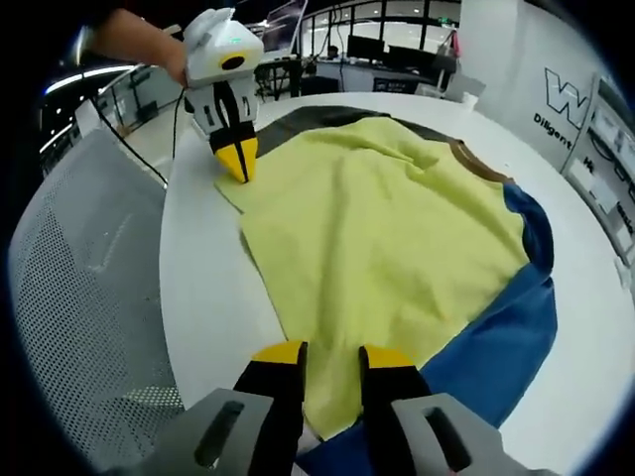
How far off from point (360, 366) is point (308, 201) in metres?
0.149

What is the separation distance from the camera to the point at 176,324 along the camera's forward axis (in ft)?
0.401

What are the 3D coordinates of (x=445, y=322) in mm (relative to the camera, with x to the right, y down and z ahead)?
(83, 53, 127)

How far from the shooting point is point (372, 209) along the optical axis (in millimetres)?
188

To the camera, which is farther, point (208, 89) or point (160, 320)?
point (208, 89)

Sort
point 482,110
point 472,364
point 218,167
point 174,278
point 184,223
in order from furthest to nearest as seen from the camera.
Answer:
point 482,110
point 218,167
point 184,223
point 174,278
point 472,364

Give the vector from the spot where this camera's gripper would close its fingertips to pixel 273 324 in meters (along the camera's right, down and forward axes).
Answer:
(-0.048, -0.005, 0.001)

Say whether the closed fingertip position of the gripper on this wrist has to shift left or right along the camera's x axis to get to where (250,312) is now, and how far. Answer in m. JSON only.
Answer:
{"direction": "left", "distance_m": 0.066}

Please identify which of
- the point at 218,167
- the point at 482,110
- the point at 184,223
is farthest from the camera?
the point at 482,110

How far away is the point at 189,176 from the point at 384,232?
10.80 inches

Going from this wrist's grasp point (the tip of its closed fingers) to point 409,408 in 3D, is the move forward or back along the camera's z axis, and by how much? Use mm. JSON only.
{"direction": "back", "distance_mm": 77}

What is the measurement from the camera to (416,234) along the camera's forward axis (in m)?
0.175

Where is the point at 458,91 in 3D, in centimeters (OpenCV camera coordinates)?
(135.3, -164.4, 141.6)

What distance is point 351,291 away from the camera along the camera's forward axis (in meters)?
0.140

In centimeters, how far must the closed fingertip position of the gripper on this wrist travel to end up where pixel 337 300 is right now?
2.3

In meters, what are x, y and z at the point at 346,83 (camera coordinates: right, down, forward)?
(0.186, -1.803, 1.773)

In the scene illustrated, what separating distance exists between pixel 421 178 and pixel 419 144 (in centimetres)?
6.3

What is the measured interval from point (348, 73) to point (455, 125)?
1977 millimetres

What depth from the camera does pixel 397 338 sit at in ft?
0.401

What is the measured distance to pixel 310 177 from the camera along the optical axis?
0.220 m

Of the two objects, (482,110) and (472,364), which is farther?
(482,110)

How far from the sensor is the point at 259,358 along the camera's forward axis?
84 millimetres

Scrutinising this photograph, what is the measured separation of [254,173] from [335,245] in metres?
0.146

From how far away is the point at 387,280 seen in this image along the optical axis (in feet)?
0.484

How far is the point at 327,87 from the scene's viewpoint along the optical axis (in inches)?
76.01

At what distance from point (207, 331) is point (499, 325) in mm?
223
